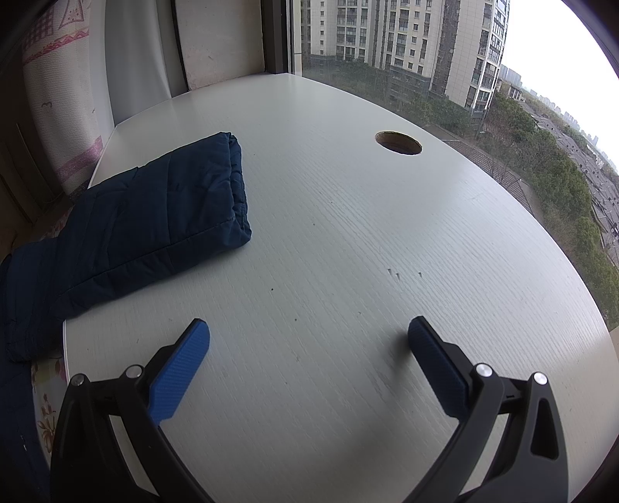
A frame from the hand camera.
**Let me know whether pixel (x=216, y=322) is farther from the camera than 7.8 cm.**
Yes.

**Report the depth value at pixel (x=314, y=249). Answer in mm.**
~145 mm.

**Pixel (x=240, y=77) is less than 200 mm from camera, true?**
No.

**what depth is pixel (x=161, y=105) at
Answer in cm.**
~39.5 cm.

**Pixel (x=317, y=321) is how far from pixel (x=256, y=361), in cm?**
~3.7 cm.

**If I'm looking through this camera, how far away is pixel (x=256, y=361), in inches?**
~4.2 in.

